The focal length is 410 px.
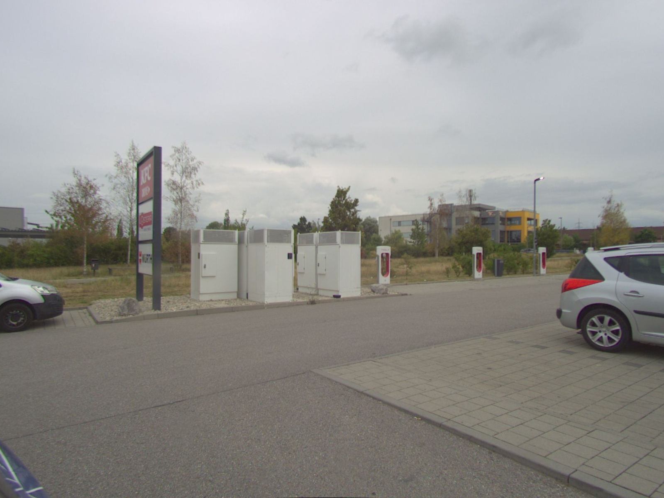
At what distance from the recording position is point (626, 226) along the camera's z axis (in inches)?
2284

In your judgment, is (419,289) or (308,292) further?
(419,289)

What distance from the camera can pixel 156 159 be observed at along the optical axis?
11.0 meters

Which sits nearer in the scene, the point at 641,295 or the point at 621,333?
the point at 641,295

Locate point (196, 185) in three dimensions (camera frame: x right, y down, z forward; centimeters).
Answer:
(-1021, -466, 3102)

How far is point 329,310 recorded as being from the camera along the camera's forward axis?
1186cm

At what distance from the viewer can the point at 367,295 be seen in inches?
615

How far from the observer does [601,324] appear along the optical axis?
6.02m

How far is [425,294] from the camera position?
1723 cm

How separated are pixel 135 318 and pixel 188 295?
209 inches

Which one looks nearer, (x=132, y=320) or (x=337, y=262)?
(x=132, y=320)

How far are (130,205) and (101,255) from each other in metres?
5.63

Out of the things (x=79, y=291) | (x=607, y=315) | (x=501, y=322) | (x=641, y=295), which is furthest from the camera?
(x=79, y=291)

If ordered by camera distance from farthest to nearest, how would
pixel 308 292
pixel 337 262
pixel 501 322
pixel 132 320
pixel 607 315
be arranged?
pixel 308 292, pixel 337 262, pixel 132 320, pixel 501 322, pixel 607 315

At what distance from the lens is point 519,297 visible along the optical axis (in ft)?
48.3

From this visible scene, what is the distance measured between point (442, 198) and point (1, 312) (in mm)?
51585

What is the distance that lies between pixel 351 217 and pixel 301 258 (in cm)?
1350

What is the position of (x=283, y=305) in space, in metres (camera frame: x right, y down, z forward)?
(-1.50, 1.68, 12.69)

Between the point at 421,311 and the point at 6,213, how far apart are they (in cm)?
7243

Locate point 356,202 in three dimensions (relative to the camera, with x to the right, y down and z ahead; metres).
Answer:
(1.70, -3.13, 28.62)

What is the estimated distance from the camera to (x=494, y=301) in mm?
13289

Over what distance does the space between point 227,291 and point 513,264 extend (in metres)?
22.4

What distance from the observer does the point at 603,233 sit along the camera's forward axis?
5901 centimetres
